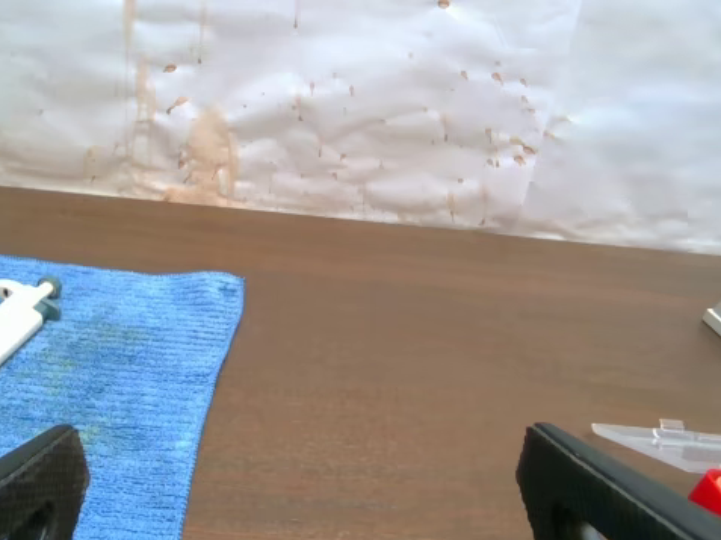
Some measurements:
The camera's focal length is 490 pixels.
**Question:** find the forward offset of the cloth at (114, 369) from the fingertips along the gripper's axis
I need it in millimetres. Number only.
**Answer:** 199

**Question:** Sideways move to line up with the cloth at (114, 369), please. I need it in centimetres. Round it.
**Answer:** left: 14

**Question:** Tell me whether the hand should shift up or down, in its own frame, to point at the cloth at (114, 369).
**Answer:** down

